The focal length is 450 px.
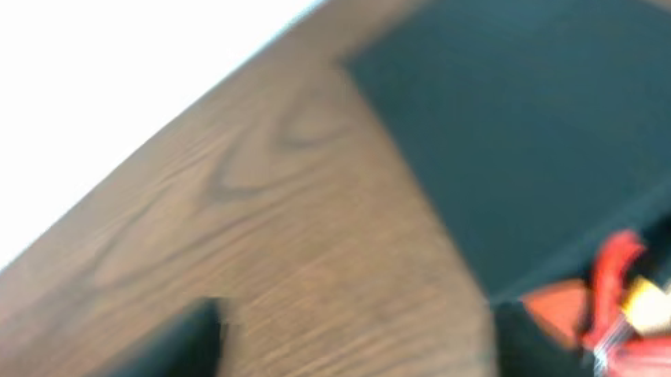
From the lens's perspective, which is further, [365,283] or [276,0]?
[276,0]

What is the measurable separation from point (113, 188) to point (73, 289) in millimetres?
114

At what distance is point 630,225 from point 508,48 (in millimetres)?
172

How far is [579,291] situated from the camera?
11.61 inches

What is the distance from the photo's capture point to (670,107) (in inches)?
9.37

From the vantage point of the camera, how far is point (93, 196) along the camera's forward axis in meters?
0.50

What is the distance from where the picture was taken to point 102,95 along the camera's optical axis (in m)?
0.40

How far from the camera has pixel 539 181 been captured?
0.876 feet

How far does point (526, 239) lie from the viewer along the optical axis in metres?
0.25

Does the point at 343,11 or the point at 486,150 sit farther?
the point at 343,11

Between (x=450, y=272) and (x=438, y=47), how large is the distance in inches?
7.24

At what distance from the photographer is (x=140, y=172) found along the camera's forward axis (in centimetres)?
47.7

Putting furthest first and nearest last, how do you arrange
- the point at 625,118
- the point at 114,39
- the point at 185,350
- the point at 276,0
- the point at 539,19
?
1. the point at 276,0
2. the point at 114,39
3. the point at 539,19
4. the point at 625,118
5. the point at 185,350

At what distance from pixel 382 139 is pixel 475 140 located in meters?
0.09

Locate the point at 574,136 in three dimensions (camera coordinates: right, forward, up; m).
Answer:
(0.149, 0.267, 0.032)

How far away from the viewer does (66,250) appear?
1.653 feet

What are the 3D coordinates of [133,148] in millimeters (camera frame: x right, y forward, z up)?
(-214, 485, 43)

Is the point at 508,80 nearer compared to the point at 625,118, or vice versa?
the point at 625,118

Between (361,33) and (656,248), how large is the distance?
0.28 meters

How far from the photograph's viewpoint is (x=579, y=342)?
29.0 cm

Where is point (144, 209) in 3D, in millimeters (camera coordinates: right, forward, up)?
(-194, 467, -20)

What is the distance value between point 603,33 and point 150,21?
34.0 centimetres

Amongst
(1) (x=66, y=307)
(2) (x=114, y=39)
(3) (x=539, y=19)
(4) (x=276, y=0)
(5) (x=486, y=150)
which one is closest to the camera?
(5) (x=486, y=150)
